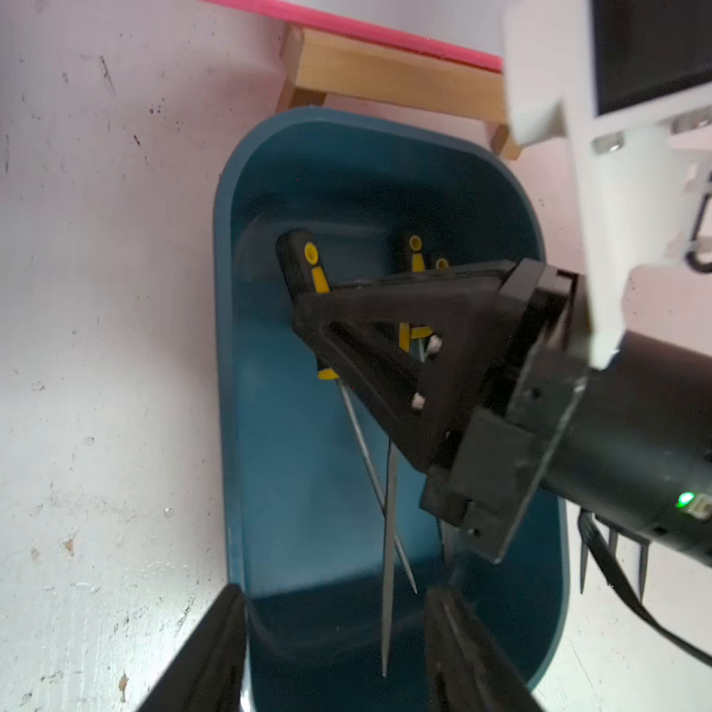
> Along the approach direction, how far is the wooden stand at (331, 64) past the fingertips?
roughly 6.1 inches
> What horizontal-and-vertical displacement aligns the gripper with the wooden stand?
left 0.1 inches, then up 4.6 inches
